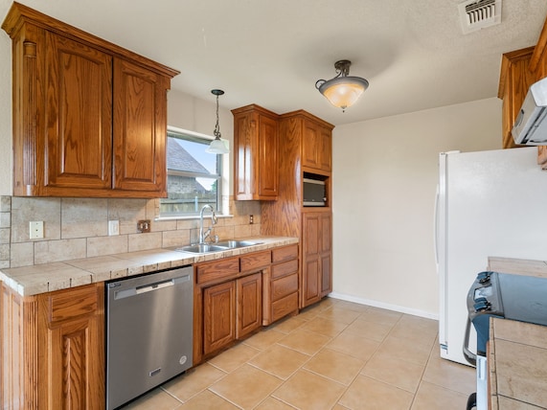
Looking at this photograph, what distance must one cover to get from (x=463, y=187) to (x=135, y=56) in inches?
107

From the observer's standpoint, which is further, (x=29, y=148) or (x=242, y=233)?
(x=242, y=233)

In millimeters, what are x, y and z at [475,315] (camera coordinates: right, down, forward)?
(840, 459, 1146)

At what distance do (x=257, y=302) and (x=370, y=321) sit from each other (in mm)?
1343

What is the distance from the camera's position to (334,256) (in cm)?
395

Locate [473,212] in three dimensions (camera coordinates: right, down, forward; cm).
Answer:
(160, 6, 221)

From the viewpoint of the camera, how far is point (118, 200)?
7.62 feet

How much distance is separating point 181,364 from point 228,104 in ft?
8.30

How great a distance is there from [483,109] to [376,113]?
3.52ft

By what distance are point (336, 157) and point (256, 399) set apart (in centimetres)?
302

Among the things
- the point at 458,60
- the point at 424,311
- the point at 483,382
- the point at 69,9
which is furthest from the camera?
the point at 424,311

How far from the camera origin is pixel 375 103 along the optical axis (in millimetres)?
3061

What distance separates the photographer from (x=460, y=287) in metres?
2.26

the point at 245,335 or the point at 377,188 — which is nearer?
the point at 245,335

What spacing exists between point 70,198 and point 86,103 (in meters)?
0.68

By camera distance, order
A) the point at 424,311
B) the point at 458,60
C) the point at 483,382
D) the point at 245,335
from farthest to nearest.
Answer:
the point at 424,311 → the point at 245,335 → the point at 458,60 → the point at 483,382

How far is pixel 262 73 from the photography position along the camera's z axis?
7.82 ft

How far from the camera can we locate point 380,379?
210 centimetres

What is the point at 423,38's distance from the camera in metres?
1.85

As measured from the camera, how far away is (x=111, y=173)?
6.59ft

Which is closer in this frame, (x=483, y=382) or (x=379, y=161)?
(x=483, y=382)

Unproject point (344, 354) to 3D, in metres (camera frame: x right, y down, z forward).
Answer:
(0.62, 1.31, 2.46)

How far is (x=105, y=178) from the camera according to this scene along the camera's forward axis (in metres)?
1.98
